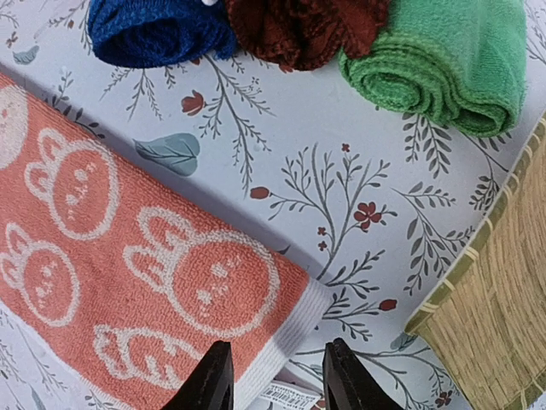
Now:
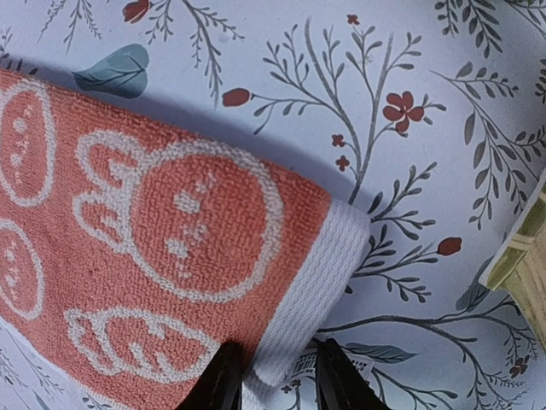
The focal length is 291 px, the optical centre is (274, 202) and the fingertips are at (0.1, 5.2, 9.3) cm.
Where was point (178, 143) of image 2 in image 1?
[219, 231]
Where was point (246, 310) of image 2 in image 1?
[243, 344]
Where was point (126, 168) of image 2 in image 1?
[179, 240]
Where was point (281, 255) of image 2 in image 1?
[275, 311]
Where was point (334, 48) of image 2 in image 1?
[330, 168]
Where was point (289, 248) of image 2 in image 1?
[280, 307]
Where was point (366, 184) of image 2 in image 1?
[335, 260]
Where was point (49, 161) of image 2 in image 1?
[108, 213]
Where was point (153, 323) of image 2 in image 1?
[170, 344]
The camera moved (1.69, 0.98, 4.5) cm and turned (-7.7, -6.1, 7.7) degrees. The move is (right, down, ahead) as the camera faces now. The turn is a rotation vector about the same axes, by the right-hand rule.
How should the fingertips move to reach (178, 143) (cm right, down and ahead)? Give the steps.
Same point in image 1: (219, 231)
Lens distortion: small
With the camera's turn undone = (219, 231) rotated by (7.7, 6.1, -7.7) degrees = (252, 197)
Parallax in x = 252 - 178 = 74 px
Pixels from centre = 252 - 274 = -22 px
Depth = (focal length * move right - pixels from centre * move ahead) / parallax = (291 * 1.69 - (-22) * 4.5) / 74 = (491.79 - (-99)) / 74 = 590.79 / 74 = 8.0 cm
Right of the camera ≈ -2.8 cm
Down from the camera ≈ -1.7 cm
Offset = (right, down, depth) - fingertips = (-2.8, -1.7, 8.0) - (0.1, 5.2, 9.3) = (-2.9, -6.9, -1.3) cm
Between the fingers? no
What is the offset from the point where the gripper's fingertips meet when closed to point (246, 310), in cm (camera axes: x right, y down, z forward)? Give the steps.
Same point in image 1: (243, 344)
Lens distortion: noticeable, but triangulation still works here
With the camera's turn undone = (243, 344) rotated by (7.7, 6.1, -7.7) degrees = (291, 299)
Parallax in x = 291 - 246 = 45 px
Pixels from centre = 291 - 274 = 17 px
Depth = (focal length * move right - pixels from centre * move ahead) / parallax = (291 * 1.69 - 17 * 4.5) / 45 = (491.79 - 76.5) / 45 = 415.29 / 45 = 9.2 cm
Right of the camera ≈ -0.9 cm
Down from the camera ≈ 3.6 cm
Offset = (right, down, depth) - fingertips = (-0.9, 3.6, 9.2) - (0.1, 5.2, 9.3) = (-1.0, -1.6, -0.1) cm
Between the fingers? maybe
